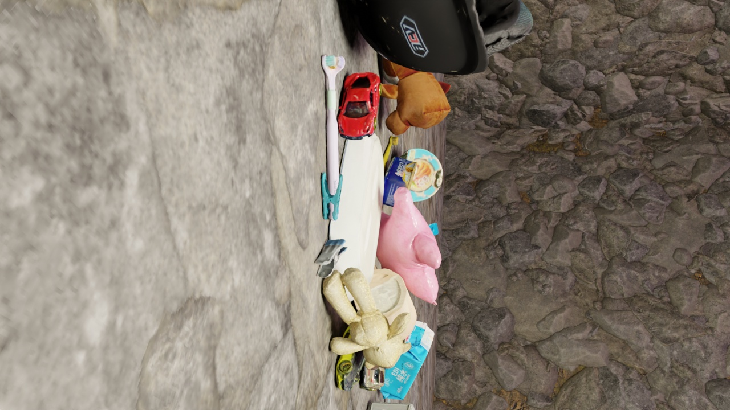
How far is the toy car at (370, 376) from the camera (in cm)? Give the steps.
Opposite edges: (367, 362), (367, 390)
Physical size ≈ 4.4 cm
Apparent size = 390 - 362 = 28 px
Focal length ≈ 520 px
Depth = focal length · physical size / apparent size = 520 · 4.4 / 28 = 81.7 cm
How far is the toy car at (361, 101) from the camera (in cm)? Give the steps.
Opposite edges: (364, 72), (353, 139)
Physical size ≈ 8.7 cm
Apparent size = √((364 - 353)² + (139 - 72)²) = 68 px
Depth = focal length · physical size / apparent size = 520 · 8.7 / 68 = 66.5 cm
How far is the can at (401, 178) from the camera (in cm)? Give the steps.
Opposite edges: (405, 159), (388, 206)
Physical size ≈ 9.3 cm
Apparent size = √((405 - 388)² + (206 - 159)²) = 50 px
Depth = focal length · physical size / apparent size = 520 · 9.3 / 50 = 96.7 cm
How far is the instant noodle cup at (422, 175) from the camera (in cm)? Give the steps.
Opposite edges: (414, 148), (426, 199)
Physical size ≈ 11.6 cm
Apparent size = √((426 - 414)² + (199 - 148)²) = 52 px
Depth = focal length · physical size / apparent size = 520 · 11.6 / 52 = 116.0 cm
